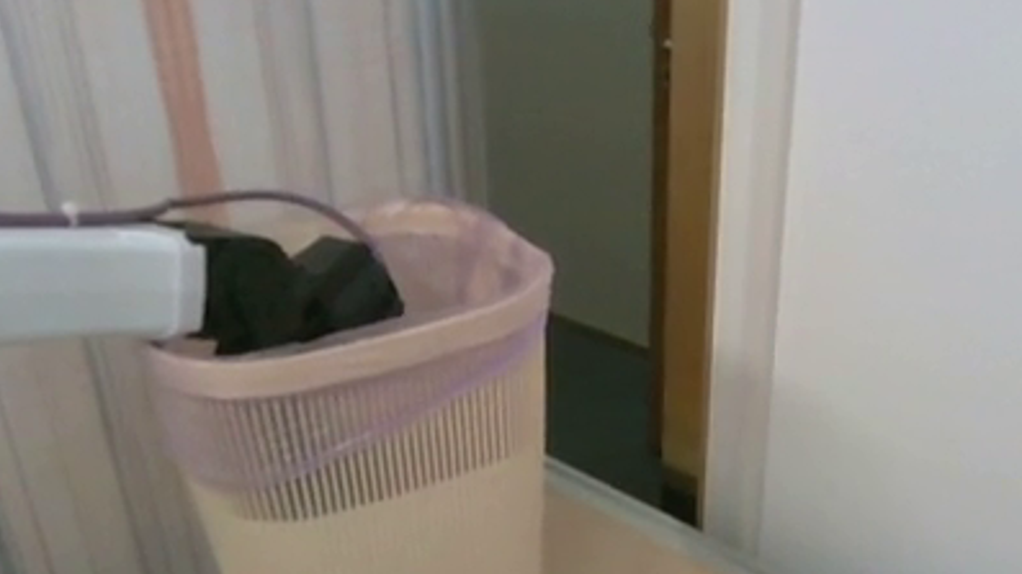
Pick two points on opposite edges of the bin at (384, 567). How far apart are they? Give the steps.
True size: about 21.3 cm
Edge pixels: (209, 541), (544, 417)
Size in the image = sqrt((544 - 209)^2 + (541 - 417)^2) = 357 px
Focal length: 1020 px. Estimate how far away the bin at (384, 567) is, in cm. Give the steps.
Distance from the camera = focal length * true size / size in the image = 1020 * 21.3 / 357 = 60.9 cm
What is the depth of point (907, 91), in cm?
67.8
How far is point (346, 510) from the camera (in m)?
0.576
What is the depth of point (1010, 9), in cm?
60.8
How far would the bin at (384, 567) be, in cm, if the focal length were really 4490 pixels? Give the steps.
Distance from the camera = focal length * true size / size in the image = 4490 * 21.3 / 357 = 267.9 cm
